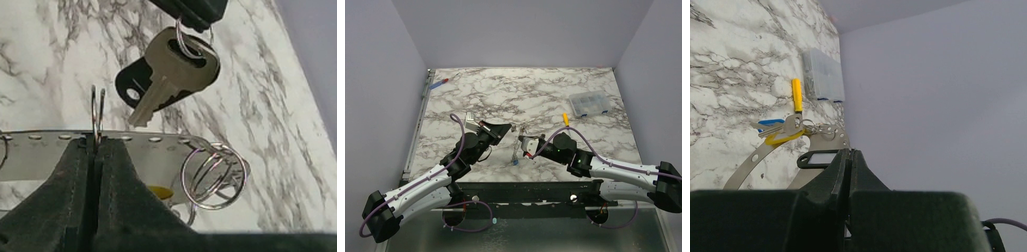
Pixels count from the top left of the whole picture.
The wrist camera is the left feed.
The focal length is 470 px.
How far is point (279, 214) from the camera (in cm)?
53.5
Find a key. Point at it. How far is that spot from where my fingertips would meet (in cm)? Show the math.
Where the fingertips would meet: at (102, 151), depth ≈ 14.9 cm
Key: at (171, 78), depth ≈ 15.7 cm
Forward = object depth − fingertip depth = 15.7 − 14.9 = 0.8 cm
Right of the fingertips ≈ 2.3 cm
Down from the fingertips ≈ -2.3 cm
Straight-line distance = √(forward² + right² + down²) = √(0.8² + 2.3² + (-2.3)²) = 3.3 cm
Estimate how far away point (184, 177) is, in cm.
15.4
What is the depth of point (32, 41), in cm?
41.4
